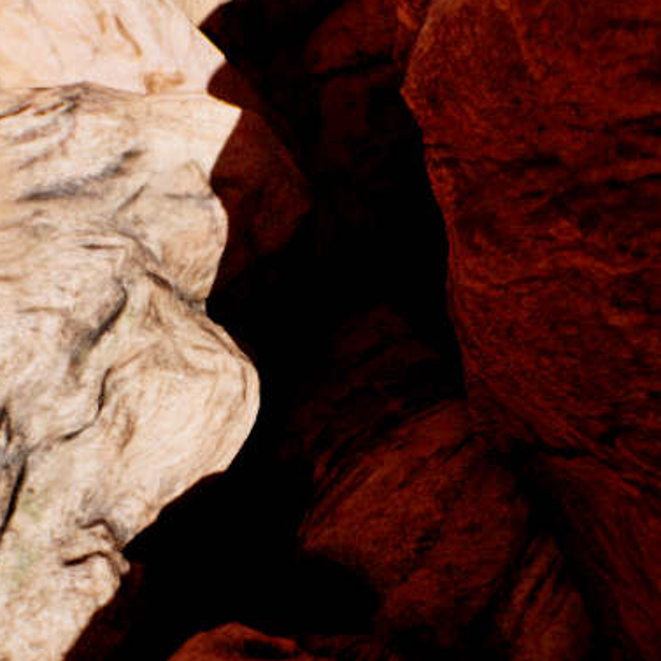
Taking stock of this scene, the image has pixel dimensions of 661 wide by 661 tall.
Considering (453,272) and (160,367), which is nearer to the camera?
(453,272)

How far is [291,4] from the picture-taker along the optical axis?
898 inches

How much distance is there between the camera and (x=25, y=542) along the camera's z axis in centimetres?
687

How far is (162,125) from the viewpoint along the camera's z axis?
938cm

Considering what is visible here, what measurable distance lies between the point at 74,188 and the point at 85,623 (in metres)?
6.09

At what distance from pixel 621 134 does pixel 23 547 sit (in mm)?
8004

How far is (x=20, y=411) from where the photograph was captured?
269 inches

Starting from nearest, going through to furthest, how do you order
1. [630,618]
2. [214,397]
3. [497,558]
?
[630,618] < [214,397] < [497,558]

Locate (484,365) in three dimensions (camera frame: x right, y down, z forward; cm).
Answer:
(204, 51, 762)

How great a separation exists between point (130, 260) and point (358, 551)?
7.66 meters

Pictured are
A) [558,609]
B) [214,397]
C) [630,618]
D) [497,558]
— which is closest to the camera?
[630,618]

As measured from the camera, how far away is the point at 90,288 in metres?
7.47

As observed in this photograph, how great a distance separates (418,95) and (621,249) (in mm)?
3747

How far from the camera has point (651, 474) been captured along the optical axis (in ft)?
18.5

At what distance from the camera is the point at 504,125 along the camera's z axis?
20.5 feet

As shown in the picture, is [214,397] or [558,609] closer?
[214,397]

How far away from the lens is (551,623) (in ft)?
32.9

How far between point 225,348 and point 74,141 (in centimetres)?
405

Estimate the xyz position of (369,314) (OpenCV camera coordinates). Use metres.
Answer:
(1.07, -0.37, 16.40)

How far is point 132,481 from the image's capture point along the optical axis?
343 inches

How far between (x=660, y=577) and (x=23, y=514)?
301 inches

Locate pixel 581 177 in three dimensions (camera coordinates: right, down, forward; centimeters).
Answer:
(232, -139, 555)

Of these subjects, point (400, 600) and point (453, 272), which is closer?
point (453, 272)
